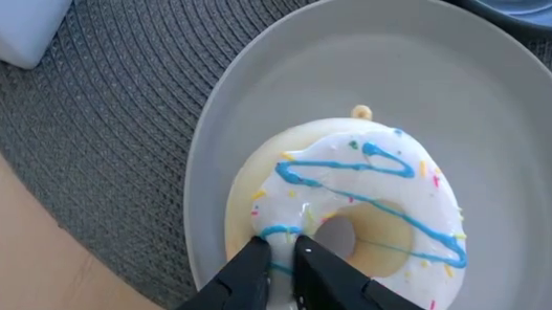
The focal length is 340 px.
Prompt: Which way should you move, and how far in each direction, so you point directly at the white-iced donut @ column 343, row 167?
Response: Go 0.9 inches to the right and 1.1 inches up.

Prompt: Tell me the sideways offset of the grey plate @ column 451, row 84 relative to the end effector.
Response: Should be 3.9 inches to the right.

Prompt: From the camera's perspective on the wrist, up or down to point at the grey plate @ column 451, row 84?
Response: Go up.

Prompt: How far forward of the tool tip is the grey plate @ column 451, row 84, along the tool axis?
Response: 3.3 inches in the pointing direction.

